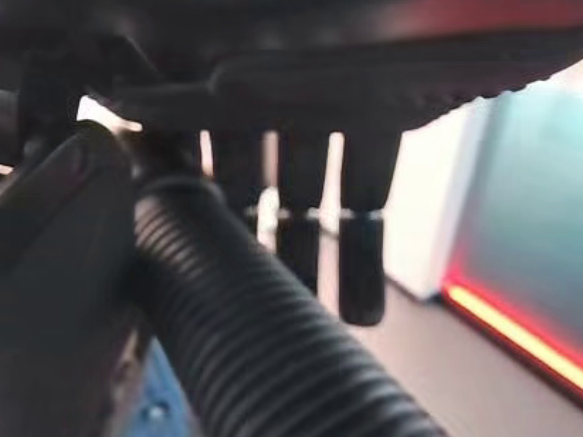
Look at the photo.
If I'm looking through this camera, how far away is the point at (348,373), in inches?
2.4 in
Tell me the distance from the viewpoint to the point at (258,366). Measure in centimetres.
6.1 cm
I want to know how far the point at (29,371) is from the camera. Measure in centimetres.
6.4 cm
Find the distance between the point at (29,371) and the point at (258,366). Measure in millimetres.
39 mm
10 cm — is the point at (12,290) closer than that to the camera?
yes
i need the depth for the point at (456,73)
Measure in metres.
0.066 m
